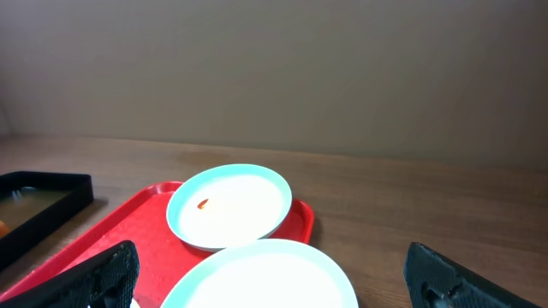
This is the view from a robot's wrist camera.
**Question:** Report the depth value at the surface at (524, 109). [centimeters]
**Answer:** Seen from the camera, the surface at (524, 109) lies at a depth of 49.6 centimeters.

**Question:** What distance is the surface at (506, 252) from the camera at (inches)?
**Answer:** The range from the camera to the surface at (506, 252) is 13.4 inches.

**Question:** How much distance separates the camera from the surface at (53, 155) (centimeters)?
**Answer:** The estimated depth of the surface at (53, 155) from the camera is 67.0 centimeters.

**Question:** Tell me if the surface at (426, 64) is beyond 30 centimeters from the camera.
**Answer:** yes

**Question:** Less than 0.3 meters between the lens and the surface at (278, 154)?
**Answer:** no

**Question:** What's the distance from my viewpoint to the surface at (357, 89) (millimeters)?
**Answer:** The camera is separated from the surface at (357, 89) by 555 millimeters.

